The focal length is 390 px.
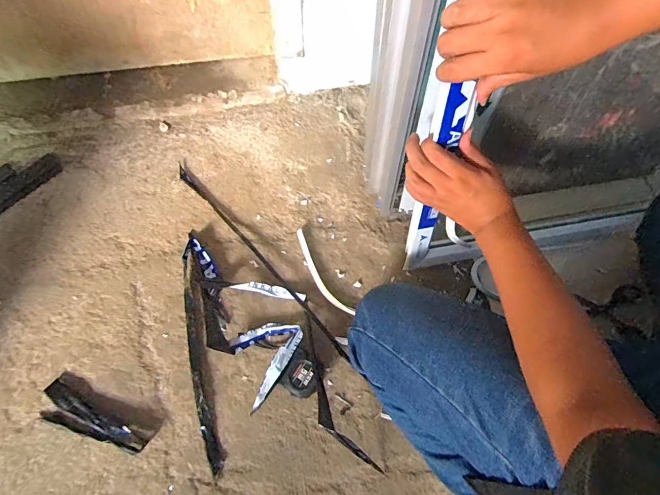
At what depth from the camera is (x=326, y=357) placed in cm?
65.0

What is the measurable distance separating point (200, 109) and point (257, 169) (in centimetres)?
18.9

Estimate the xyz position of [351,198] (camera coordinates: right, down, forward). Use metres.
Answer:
(0.044, -0.098, 0.773)

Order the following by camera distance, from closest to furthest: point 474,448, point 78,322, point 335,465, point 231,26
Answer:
point 474,448, point 335,465, point 78,322, point 231,26

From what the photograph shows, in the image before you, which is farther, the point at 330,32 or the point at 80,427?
the point at 330,32

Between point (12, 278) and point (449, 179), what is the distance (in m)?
0.772

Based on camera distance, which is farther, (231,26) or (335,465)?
(231,26)

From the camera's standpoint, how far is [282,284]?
70.2 centimetres

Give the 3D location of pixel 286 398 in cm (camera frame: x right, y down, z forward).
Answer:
(-7.2, 25.1, 64.4)

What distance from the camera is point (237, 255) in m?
0.723

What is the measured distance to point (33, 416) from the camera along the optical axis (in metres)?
0.633

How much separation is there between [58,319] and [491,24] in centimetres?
77.8

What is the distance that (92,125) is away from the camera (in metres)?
0.795

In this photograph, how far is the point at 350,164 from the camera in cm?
79.9

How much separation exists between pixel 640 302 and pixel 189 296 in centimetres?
76.3

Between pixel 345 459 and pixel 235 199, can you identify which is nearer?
pixel 345 459

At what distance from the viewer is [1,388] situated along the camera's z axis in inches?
25.39

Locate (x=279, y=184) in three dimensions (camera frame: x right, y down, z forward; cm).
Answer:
(-10.1, -12.6, 78.1)

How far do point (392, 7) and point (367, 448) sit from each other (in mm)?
640

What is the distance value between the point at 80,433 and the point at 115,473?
3.38 inches

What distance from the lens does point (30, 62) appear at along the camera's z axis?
74.7 centimetres

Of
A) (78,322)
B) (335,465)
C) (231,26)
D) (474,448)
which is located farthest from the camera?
(231,26)

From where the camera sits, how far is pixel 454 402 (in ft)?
1.463
